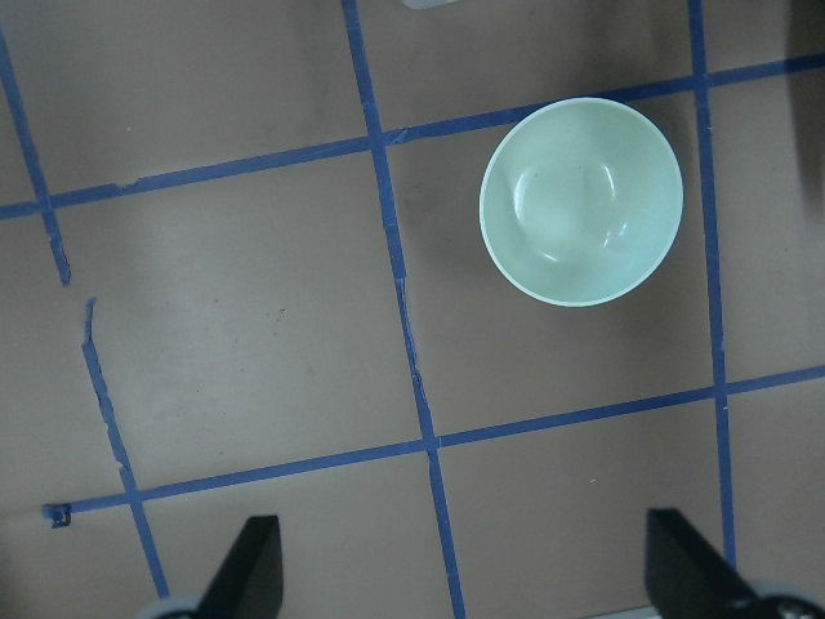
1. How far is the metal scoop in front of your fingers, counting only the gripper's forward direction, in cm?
no metal scoop in view
